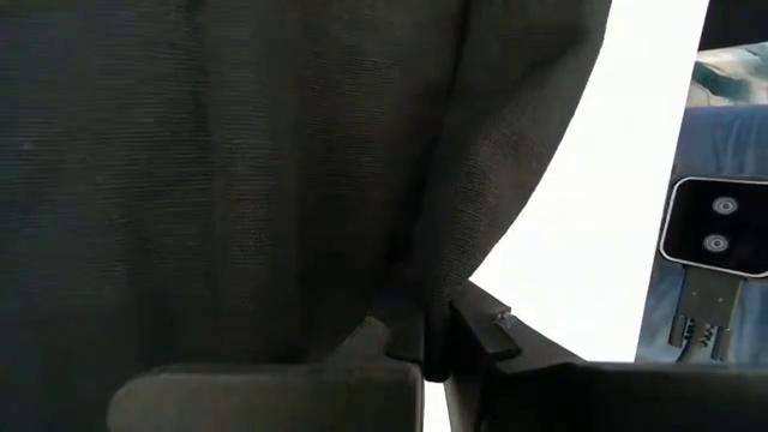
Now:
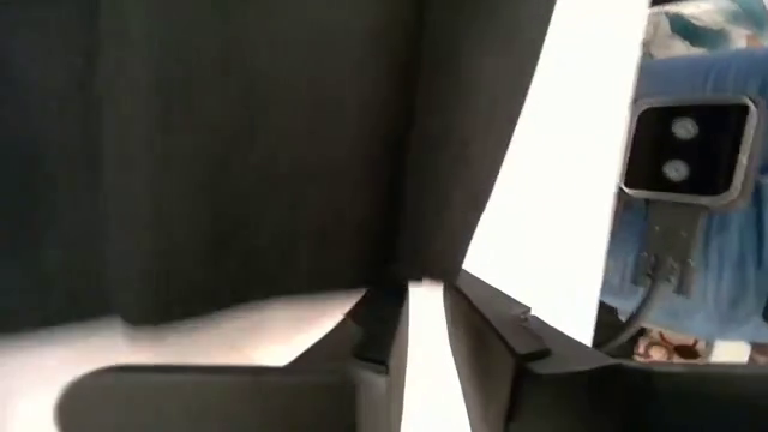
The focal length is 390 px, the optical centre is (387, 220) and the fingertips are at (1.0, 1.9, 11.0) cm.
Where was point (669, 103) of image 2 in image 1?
[706, 177]
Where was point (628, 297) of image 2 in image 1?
[664, 354]
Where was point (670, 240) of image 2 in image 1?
[708, 305]
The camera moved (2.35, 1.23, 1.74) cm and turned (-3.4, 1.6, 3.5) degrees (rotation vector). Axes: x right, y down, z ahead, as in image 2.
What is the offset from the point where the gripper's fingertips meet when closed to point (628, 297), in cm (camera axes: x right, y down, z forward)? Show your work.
Same point in image 1: (664, 354)
Lens distortion: small, but the parallax is too slight for a reliable depth
Estimated depth ≈ 19.0 cm
Right of the camera ≈ 11.9 cm
Down from the camera ≈ 3.8 cm
From the fingertips = (right, down, depth) - fingertips = (11.9, 3.8, 19.0) - (1.0, 1.9, 11.0) = (10.9, 1.9, 8.0) cm
Is that point where the fingertips would close? no
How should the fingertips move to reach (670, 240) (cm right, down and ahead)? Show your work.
Same point in image 1: (708, 305)
Lens distortion: small
Without the rotation = (708, 305) rotated by (3.4, -1.6, -3.5) degrees = (691, 261)
Parallax in x = 691 - 670 = 21 px
Pixels from centre = 691 - 387 = 304 px
Depth = (focal length * move right - pixels from centre * move ahead) / parallax = (390 * 2.35 - 304 * 1.74) / 21 = (916.5 - 528.96) / 21 = 387.54 / 21 = 18.5 cm
Right of the camera ≈ 13.6 cm
Down from the camera ≈ 1.0 cm
From the fingertips = (right, down, depth) - fingertips = (13.6, 1.0, 18.5) - (1.0, 1.9, 11.0) = (12.6, -0.9, 7.5) cm
Is that point where the fingertips would close? no
